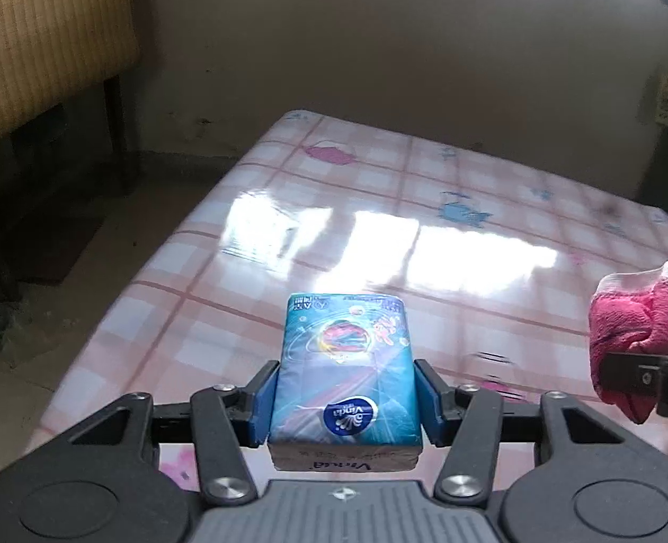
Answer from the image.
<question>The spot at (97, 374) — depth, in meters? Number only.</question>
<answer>0.226</answer>
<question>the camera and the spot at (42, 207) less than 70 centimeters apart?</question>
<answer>No.</answer>
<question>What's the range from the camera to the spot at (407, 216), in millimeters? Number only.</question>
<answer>398</answer>
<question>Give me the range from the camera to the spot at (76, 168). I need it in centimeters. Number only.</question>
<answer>111.2</answer>
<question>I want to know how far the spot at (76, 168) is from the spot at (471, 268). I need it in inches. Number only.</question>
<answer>51.6</answer>
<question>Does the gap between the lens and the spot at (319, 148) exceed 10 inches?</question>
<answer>Yes.</answer>
